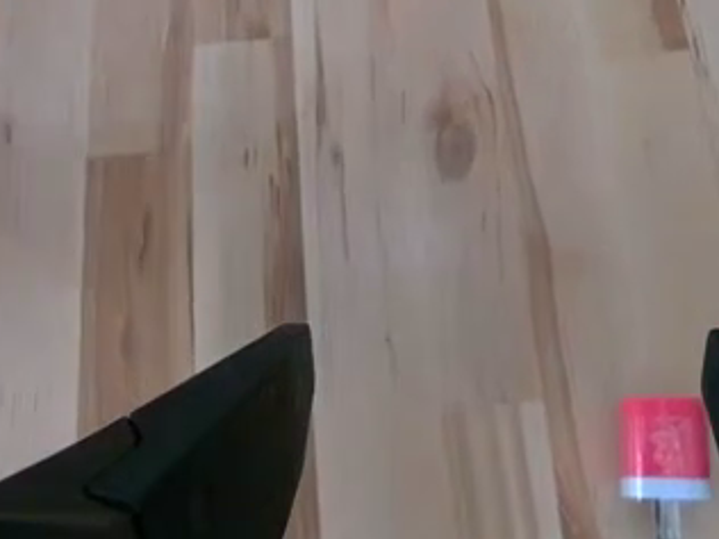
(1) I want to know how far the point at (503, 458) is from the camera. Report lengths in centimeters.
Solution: Depth: 27.5 cm.
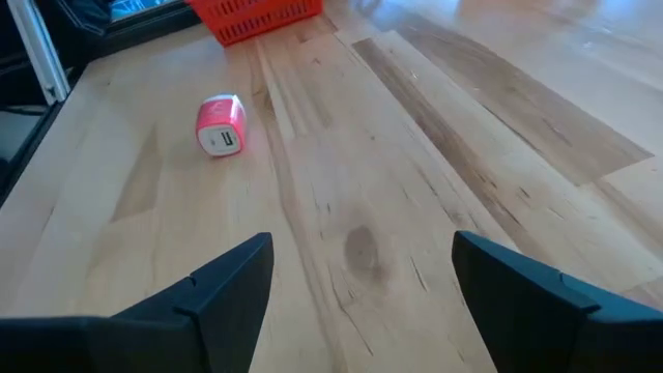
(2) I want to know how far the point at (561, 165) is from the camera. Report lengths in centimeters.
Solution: Depth: 17.4 cm.
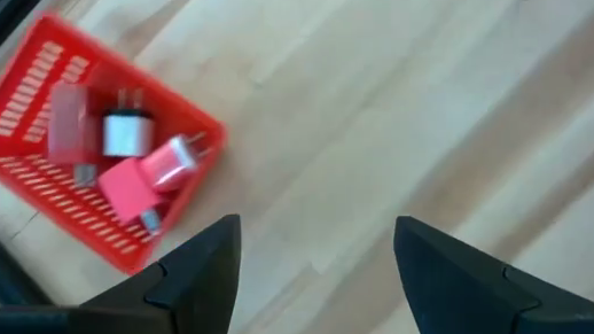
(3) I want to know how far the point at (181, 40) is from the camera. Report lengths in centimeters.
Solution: Depth: 29.0 cm.
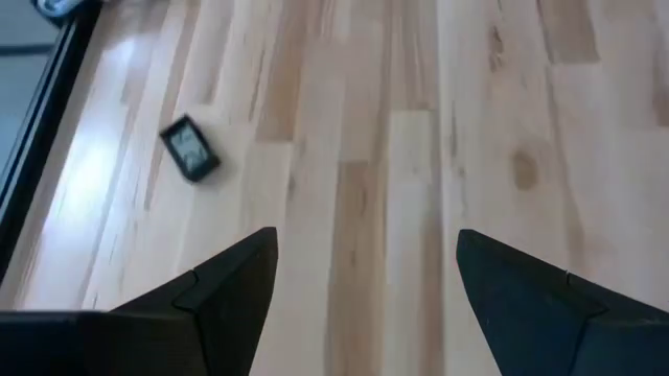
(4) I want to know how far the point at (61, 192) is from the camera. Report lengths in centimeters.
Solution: Depth: 34.5 cm.
